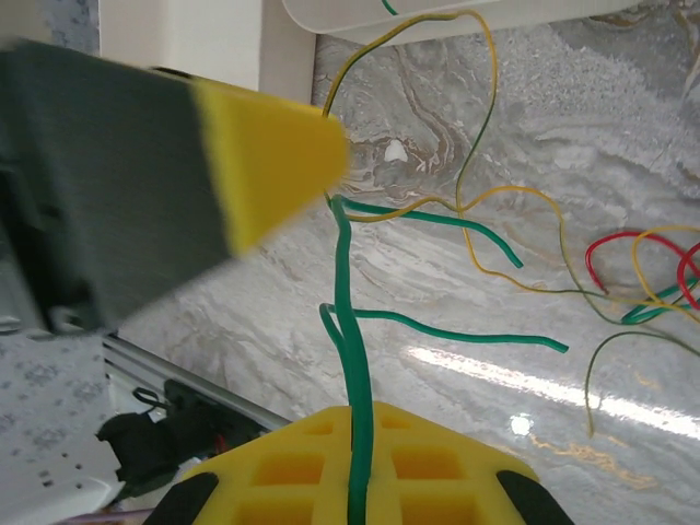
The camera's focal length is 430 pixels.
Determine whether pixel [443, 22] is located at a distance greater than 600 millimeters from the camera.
No.
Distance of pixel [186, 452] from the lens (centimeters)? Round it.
About 51 centimeters.
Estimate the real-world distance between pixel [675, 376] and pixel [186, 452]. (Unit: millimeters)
About 496 millimeters.
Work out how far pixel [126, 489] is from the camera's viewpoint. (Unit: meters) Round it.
About 0.44 meters.
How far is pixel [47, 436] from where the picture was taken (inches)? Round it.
About 28 inches.
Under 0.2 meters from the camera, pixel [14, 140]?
Yes.
